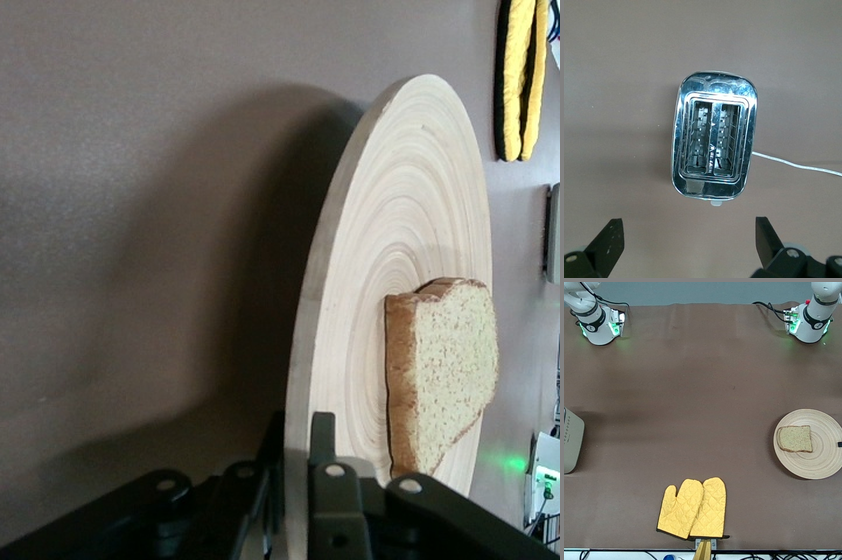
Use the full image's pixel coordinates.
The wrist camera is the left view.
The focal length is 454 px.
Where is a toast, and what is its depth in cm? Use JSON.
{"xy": [443, 362], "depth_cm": 28.3}
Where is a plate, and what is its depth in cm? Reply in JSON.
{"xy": [408, 209], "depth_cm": 25.7}
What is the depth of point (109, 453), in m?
0.14
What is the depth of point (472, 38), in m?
0.45
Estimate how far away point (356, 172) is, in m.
0.16
